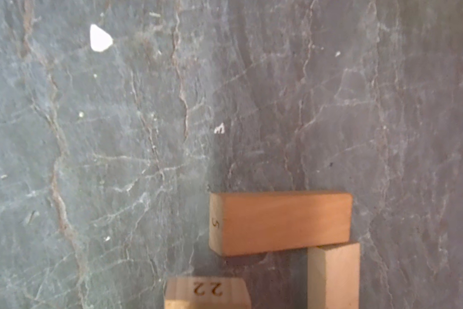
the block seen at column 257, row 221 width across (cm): 2.6
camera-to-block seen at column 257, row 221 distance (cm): 13.1
